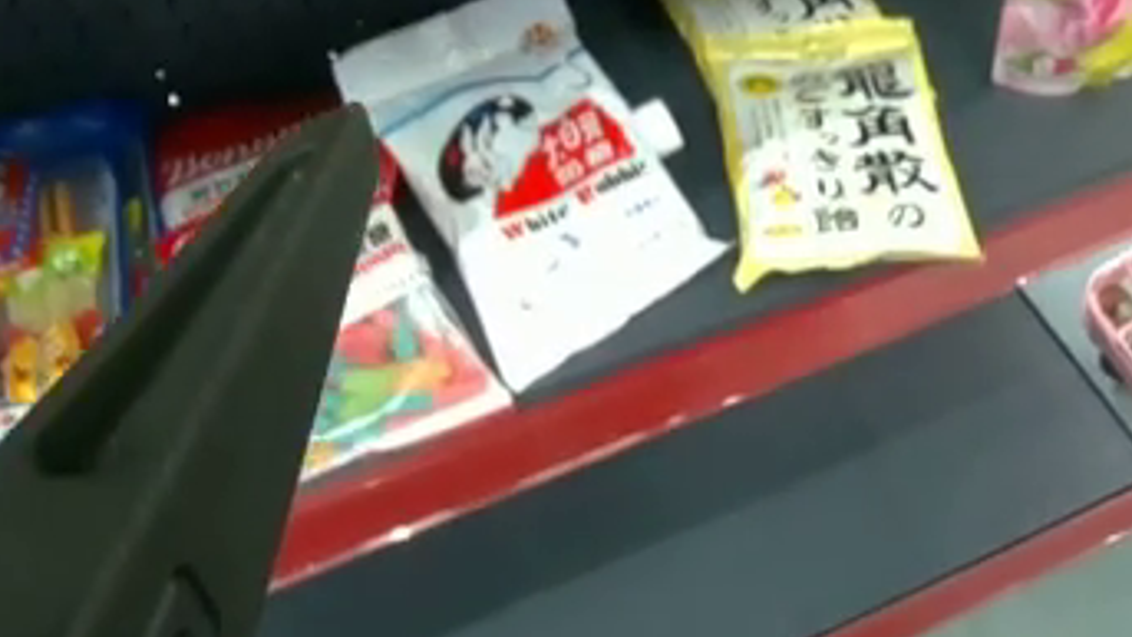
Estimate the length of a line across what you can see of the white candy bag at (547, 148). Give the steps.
Real size ≈ 12.0 cm
Edges: (435, 220), (621, 102)
Size in pixels = √((621 − 435)² + (220 − 102)²) = 220 px
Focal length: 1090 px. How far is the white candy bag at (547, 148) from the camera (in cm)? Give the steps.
Depth = focal length × real size ÷ size in pixels = 1090 × 12.0 ÷ 220 = 59.5 cm
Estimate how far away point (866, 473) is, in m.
0.924
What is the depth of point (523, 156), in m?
0.575
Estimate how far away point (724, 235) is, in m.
0.585
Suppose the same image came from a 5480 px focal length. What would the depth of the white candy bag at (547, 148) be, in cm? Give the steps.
Depth = focal length × real size ÷ size in pixels = 5480 × 12.0 ÷ 220 = 298.9 cm
